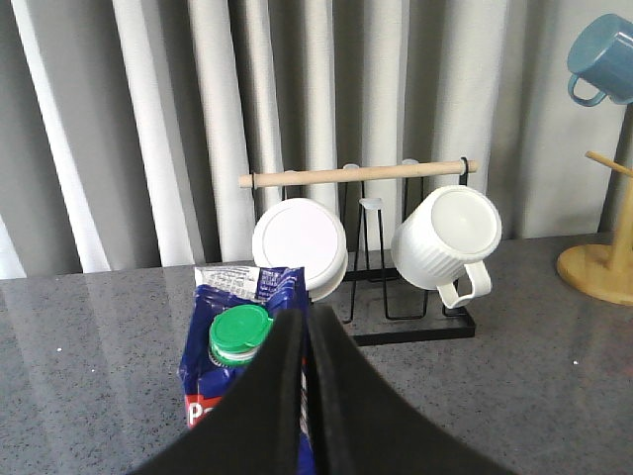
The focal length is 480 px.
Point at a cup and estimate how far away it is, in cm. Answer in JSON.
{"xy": [442, 242], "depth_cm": 43.1}
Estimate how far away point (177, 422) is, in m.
0.432
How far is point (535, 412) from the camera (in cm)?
42.8
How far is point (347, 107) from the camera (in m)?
0.622
